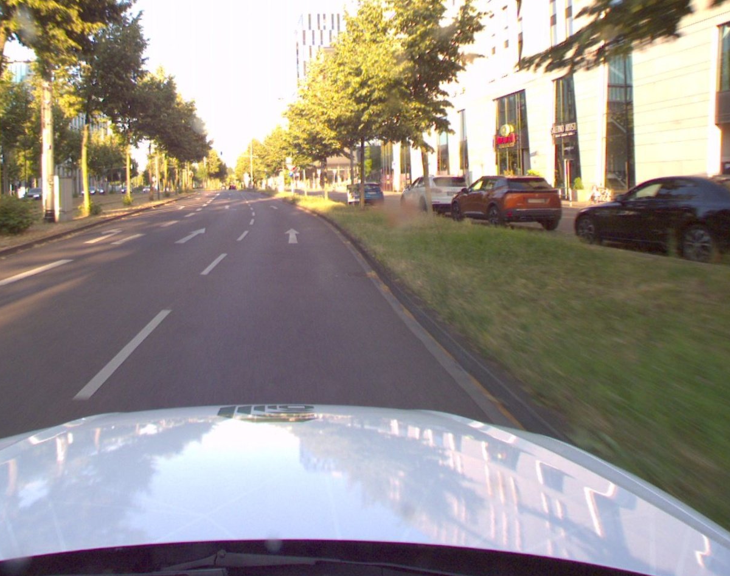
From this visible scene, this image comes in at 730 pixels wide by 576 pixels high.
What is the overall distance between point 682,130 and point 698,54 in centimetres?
307

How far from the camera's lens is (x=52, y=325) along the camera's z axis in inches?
243

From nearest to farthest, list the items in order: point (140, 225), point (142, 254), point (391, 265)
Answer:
point (391, 265) < point (142, 254) < point (140, 225)

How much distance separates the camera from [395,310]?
7759mm

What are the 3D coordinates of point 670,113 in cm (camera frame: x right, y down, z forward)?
(1269, -747, 2694)

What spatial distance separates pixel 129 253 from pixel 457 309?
27.8 feet

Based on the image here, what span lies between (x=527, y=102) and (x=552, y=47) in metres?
32.4

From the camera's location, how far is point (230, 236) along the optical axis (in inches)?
663

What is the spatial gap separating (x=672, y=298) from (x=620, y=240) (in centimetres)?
531

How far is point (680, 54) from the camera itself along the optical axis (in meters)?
25.9

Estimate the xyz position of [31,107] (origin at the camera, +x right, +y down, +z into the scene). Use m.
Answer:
(-25.71, -13.35, 40.31)

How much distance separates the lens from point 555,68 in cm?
735

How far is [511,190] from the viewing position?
653 inches

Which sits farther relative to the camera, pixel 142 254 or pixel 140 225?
pixel 140 225

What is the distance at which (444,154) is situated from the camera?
5341 cm

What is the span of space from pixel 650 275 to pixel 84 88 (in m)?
21.8

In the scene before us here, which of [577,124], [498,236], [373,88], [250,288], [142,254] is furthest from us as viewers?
[577,124]

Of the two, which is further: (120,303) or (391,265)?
(391,265)

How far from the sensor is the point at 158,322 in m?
6.64

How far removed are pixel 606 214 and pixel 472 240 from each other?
8.35 ft

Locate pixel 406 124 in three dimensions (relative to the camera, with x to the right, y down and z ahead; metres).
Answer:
(1.06, -4.38, 15.96)

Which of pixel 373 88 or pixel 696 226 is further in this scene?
pixel 373 88

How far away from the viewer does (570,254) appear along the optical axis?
1031cm
